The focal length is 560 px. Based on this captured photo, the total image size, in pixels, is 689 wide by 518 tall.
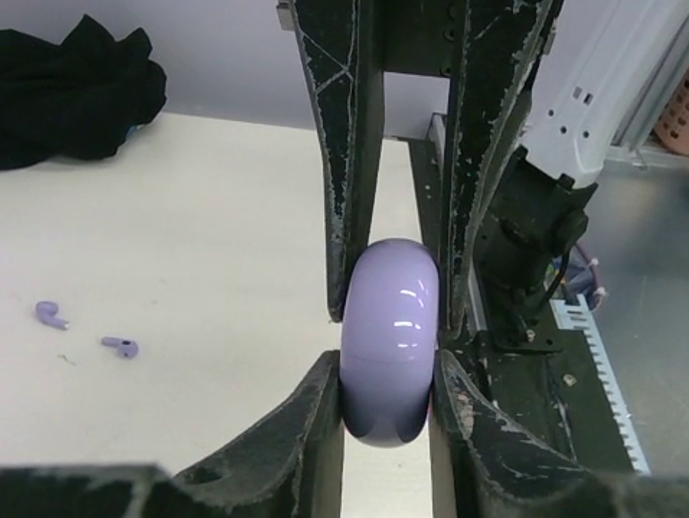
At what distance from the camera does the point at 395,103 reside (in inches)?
30.89

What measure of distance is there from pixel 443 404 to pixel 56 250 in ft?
1.694

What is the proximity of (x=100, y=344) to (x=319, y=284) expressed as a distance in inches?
7.67

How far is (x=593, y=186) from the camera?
46.4 cm

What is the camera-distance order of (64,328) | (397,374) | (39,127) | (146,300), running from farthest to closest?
(39,127)
(146,300)
(64,328)
(397,374)

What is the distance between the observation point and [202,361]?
1.542 ft

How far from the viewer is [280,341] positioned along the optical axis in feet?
1.620

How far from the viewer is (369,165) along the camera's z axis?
141 mm

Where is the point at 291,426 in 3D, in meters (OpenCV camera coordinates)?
(-0.009, 0.028, 0.093)

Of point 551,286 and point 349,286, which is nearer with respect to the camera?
point 349,286

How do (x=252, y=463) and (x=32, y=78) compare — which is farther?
(x=32, y=78)

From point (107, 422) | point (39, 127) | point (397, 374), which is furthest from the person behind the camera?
point (39, 127)

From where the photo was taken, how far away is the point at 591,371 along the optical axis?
50.6 cm

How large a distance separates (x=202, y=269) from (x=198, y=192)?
4.39 inches

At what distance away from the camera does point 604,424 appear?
1.527 feet

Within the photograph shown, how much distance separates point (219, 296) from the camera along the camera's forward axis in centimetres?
52.0

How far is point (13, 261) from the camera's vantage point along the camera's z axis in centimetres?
51.9

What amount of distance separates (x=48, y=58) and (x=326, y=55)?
610mm

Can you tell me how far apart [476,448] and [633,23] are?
0.414m

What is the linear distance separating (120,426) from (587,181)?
41.1 cm

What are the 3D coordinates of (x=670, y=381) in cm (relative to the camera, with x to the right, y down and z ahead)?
(31.5, 11.8, 51.0)

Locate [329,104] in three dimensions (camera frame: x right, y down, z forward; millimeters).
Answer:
(-3, -31, 117)

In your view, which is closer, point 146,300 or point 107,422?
point 107,422
